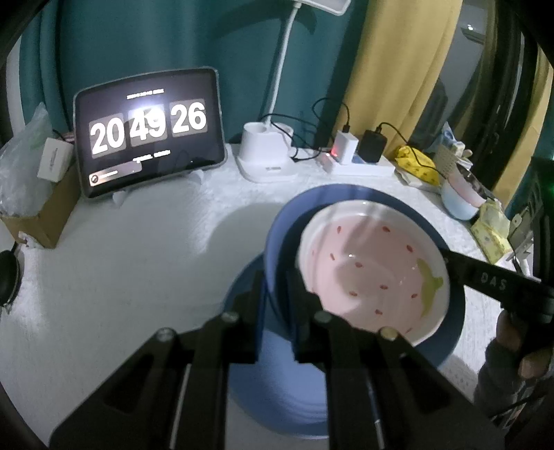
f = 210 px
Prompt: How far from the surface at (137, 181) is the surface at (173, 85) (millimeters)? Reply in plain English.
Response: It comes to 162 mm.

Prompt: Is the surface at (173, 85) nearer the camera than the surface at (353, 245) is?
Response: No.

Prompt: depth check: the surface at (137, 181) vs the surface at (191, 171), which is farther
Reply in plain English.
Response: That would be the surface at (191, 171).

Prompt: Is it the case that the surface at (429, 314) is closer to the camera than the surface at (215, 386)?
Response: No.

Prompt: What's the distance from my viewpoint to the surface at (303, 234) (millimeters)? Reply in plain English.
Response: Around 134 mm.

